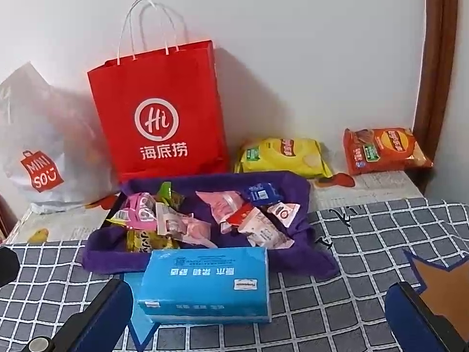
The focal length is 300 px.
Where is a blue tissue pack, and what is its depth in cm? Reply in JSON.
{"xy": [198, 286], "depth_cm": 32.9}
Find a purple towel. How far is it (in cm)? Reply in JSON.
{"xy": [104, 255], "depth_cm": 40.1}
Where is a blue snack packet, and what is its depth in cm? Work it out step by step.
Position in the image: (262, 194)
Endpoints: (247, 199), (276, 190)
Apparent span = √((276 − 247)² + (199 − 190)²) = 30 px
Physical span ≈ 5.0 cm
Distance from the camera = focal length × physical span / apparent span = 300 × 5.0 / 30 = 50.0 cm
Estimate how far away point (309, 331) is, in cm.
33.1
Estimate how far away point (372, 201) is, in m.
0.53
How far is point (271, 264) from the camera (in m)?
0.40
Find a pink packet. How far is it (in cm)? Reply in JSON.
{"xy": [262, 233], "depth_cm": 42.5}
